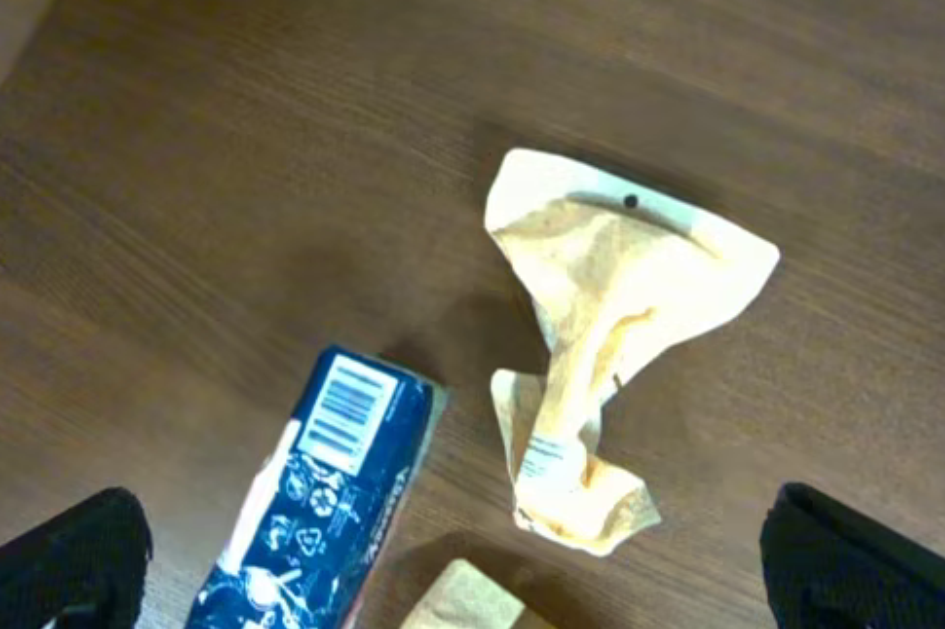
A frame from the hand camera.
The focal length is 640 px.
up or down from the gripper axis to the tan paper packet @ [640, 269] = Down.
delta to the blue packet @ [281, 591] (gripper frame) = Left by 8 cm, down by 16 cm, forward by 12 cm.
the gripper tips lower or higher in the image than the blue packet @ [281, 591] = Higher.
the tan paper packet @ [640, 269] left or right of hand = Right.
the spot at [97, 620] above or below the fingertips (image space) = Below.
